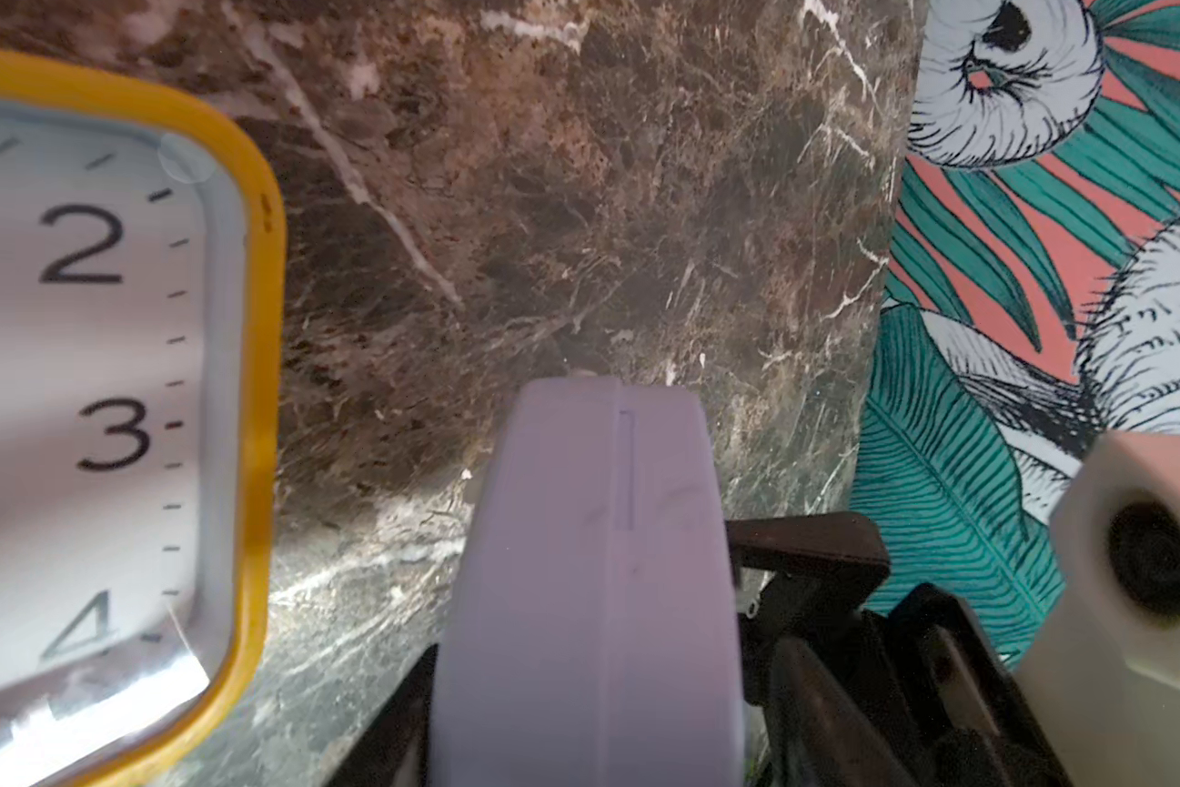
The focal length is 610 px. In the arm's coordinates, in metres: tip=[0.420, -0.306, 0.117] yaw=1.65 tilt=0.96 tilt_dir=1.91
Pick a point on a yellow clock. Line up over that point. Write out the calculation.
Yellow clock: at (23, 242)
Going straight down, the gripper lands at: (294, 488)
Gap right in the picture ~ -0.044 m
Gap up in the picture ~ 0.063 m
Picture right, in the arm's axes = (cos(yaw), sin(yaw)) = (cos(1.65), sin(1.65)) = (-0.079, 0.997)
Picture up, in the arm's axes = (-sin(yaw), cos(yaw)) = (-0.997, -0.079)
Move = gap right * picture right + gap up * picture up = -0.044 * (-0.079, 0.997) + 0.063 * (-0.997, -0.079) = (-0.059, -0.049) m
Target = tip + move = (0.420, -0.306) + (-0.059, -0.049) = (0.361, -0.355) m
Distance to move = sqrt((-0.059)**2 + (-0.049)**2) = 0.077 m
Lined up before moving (within 0.02 m)? 0.077 >= 0.02, so no
